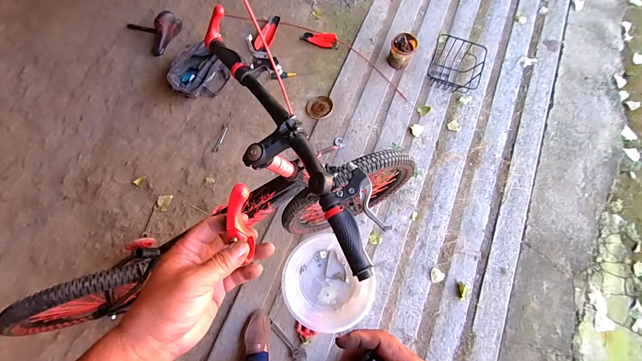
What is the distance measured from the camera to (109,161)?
53.65 inches

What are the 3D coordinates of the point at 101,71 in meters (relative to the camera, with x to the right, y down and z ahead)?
(-1.109, -0.553, 1.476)

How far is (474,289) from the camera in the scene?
1.174m

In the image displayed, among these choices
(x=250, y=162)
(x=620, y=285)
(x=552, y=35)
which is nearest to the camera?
(x=250, y=162)

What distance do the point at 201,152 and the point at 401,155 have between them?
953mm

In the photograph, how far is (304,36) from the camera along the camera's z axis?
5.025 feet

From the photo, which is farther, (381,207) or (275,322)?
(381,207)

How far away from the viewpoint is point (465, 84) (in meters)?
1.457

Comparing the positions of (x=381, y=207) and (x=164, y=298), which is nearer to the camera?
(x=164, y=298)

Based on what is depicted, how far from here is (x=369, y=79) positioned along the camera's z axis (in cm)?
145.9

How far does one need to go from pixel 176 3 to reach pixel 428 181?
1616 millimetres

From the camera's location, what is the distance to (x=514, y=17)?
5.062 feet

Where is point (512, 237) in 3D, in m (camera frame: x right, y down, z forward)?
(0.818, 0.245, 1.251)

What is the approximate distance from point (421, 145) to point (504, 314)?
2.497ft

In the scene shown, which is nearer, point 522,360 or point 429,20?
point 522,360

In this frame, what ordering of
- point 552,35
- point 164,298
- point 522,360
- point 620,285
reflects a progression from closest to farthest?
point 164,298 < point 522,360 < point 620,285 < point 552,35

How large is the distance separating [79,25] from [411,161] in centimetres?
181.8

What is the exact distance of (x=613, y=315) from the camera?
1214 millimetres

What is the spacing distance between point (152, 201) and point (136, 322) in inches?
48.04

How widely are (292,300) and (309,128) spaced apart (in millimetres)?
754

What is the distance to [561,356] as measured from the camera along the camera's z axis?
1.119 metres

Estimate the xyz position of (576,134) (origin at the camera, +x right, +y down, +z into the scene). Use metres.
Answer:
(1.212, -0.220, 1.388)

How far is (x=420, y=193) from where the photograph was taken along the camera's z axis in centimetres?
129.7
